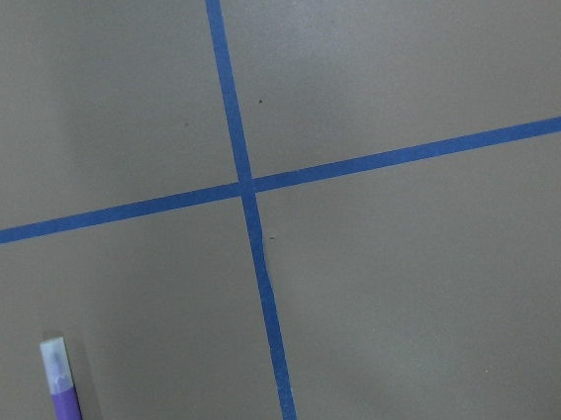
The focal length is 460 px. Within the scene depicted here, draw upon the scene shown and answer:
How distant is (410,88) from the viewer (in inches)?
12.39

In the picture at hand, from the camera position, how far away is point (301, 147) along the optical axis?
1.043 feet

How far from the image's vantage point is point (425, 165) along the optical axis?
12.47 inches

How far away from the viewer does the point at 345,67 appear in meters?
0.315

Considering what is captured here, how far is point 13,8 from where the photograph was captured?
0.319 meters

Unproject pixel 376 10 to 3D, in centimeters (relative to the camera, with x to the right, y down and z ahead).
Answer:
(6.6, -13.8, 31.3)

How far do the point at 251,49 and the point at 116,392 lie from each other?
262 millimetres

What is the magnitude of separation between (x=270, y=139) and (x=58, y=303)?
192 mm

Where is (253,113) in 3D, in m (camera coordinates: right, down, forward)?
(-0.019, -0.068, 0.318)

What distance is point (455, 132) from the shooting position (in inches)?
12.41

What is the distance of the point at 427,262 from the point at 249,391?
0.505 ft

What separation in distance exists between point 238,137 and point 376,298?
148mm

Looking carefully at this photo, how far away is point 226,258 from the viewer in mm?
322

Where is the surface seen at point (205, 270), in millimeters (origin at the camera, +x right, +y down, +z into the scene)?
(-53, 43, 322)

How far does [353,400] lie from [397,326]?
60 mm

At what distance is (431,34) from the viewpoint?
31.3 cm

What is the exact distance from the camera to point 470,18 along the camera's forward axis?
1.024 feet

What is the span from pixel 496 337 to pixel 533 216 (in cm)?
8.7
